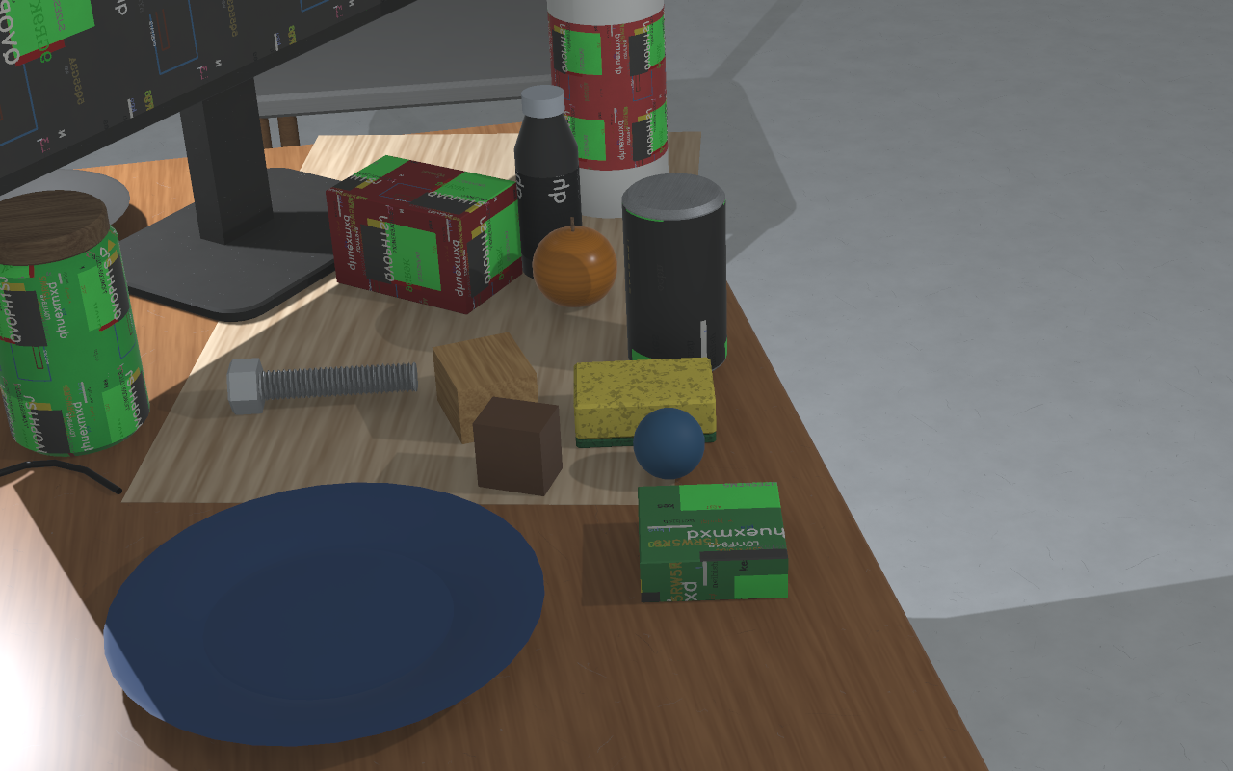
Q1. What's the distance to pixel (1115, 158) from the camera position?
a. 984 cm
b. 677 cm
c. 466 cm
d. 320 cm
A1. d. 320 cm

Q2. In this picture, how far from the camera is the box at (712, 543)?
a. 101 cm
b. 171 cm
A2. a. 101 cm

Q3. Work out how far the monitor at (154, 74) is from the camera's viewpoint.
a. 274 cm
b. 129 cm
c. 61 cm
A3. b. 129 cm

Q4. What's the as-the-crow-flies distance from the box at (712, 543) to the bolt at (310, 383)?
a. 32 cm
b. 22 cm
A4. a. 32 cm

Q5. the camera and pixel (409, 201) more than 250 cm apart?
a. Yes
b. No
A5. b. No

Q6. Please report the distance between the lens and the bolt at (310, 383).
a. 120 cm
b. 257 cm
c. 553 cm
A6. a. 120 cm

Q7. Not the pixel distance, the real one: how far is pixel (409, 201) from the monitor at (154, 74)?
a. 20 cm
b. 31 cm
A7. a. 20 cm

